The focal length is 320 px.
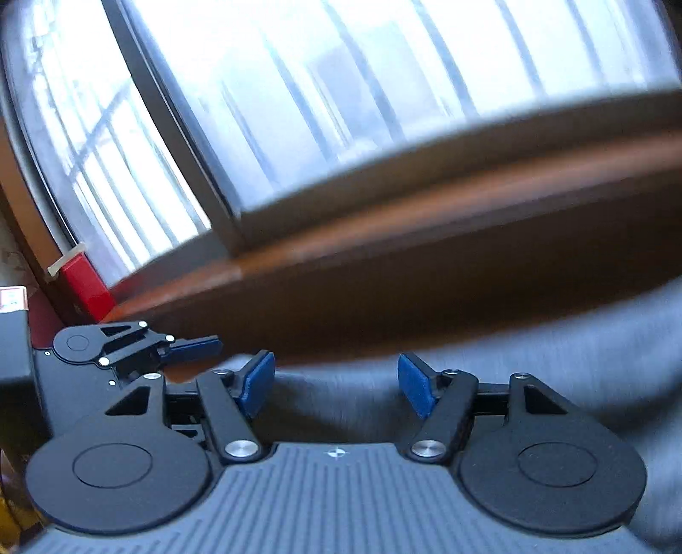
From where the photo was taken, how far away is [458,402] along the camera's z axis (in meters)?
0.08

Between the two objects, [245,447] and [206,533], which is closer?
[206,533]

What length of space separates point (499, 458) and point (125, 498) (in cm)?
7.1

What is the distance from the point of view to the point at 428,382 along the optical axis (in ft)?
0.32

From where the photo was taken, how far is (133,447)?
0.05 metres

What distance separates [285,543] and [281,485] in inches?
0.53

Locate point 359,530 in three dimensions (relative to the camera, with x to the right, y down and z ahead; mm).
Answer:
(2, 36, 39)

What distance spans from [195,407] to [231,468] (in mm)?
38

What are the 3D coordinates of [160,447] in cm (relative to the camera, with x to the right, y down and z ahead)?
(-3.9, 3.2, 5.3)

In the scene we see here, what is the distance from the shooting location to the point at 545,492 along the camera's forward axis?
4.0 cm

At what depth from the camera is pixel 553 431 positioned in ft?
0.19

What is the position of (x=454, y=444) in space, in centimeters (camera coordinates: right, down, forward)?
(2.3, 3.3, 6.1)

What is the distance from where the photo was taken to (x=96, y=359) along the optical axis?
0.16 metres

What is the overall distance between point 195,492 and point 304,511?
0.02m

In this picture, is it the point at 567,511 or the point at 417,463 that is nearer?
the point at 567,511

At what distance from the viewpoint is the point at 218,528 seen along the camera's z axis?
0.04 meters

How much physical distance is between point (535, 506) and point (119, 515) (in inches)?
2.78

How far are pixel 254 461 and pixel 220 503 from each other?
0.01 m

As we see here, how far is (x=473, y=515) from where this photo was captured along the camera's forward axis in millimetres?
40

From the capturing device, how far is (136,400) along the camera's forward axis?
0.07m
